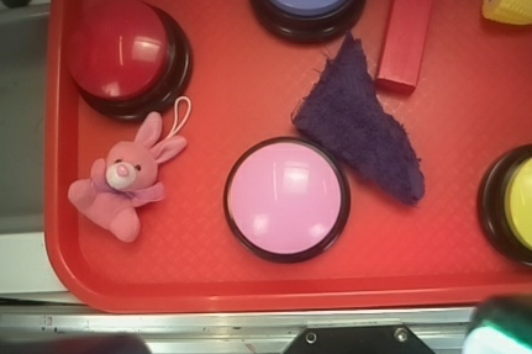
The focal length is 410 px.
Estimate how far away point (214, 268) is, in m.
0.307
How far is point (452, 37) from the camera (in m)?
0.318
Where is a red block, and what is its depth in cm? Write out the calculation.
Location: (407, 27)
Opposite edges: (388, 25), (426, 33)
Span in the image = sqrt((426 - 388)^2 + (33 - 25)^2) = 39 px
Physical span: about 2.9 cm
Depth = focal length * physical span / span in the image = 410 * 2.9 / 39 = 30.5 cm
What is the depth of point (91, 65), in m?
0.280
